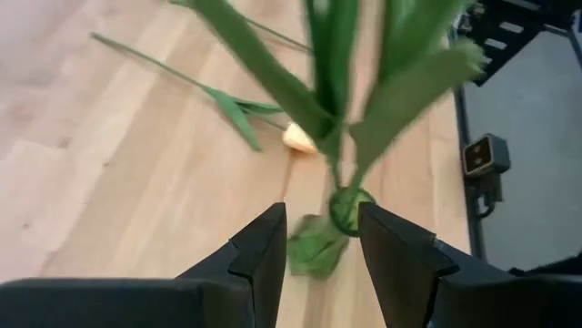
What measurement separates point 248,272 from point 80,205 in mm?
305

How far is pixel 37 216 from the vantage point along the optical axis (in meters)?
0.276

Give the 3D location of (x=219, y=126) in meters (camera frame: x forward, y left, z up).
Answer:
(0.361, 0.090, 0.050)

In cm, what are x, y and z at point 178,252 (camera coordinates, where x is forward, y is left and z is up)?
(28.6, 11.2, -8.3)

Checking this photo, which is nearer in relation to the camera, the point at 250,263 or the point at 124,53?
the point at 250,263

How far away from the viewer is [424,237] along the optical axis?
2.93 inches

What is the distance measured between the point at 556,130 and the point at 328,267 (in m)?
2.301

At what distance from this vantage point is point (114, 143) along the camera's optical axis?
32.4cm

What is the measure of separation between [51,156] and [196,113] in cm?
15.6

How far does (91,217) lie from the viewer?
0.285 m

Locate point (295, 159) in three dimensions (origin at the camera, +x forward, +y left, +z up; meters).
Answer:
(0.359, -0.002, 0.009)

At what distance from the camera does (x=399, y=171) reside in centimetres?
38.2

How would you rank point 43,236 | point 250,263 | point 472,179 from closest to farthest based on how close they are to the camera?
point 250,263 → point 43,236 → point 472,179

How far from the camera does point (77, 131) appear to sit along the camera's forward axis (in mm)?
322

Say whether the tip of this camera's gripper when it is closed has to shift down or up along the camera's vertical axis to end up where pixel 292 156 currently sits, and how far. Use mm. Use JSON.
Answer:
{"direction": "up", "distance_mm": 32}

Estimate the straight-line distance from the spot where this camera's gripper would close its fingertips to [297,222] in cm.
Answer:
21.8

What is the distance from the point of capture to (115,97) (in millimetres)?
351

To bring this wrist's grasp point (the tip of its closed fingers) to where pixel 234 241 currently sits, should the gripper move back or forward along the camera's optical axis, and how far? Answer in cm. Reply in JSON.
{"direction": "back", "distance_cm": 3.6}

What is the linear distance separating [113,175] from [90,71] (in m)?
0.151

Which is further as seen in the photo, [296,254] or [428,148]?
[428,148]

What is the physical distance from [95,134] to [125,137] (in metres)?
0.030

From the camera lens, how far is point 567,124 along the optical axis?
6.309ft

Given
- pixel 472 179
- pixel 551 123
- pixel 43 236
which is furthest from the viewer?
pixel 551 123

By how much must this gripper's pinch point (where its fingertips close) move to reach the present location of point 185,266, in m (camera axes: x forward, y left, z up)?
(0.172, 0.113, -0.076)

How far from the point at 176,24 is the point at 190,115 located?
0.165 metres

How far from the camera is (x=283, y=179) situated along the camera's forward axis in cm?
34.5

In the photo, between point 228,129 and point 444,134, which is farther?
point 444,134
